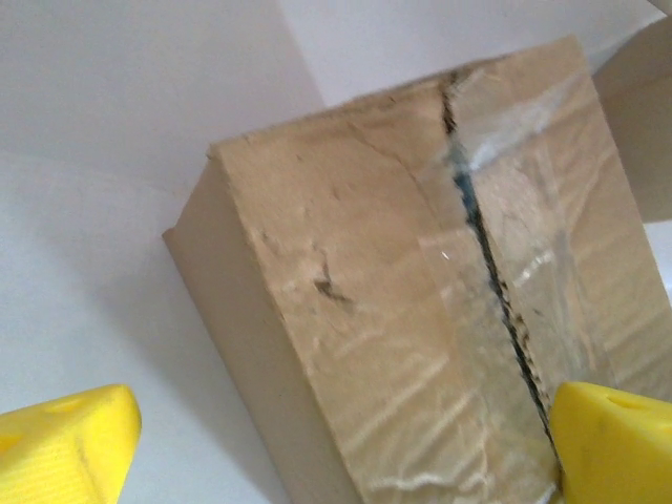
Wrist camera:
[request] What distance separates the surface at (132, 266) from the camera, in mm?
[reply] 221 mm
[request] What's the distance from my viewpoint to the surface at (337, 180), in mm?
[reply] 106 mm
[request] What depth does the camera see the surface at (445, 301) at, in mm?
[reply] 113 mm
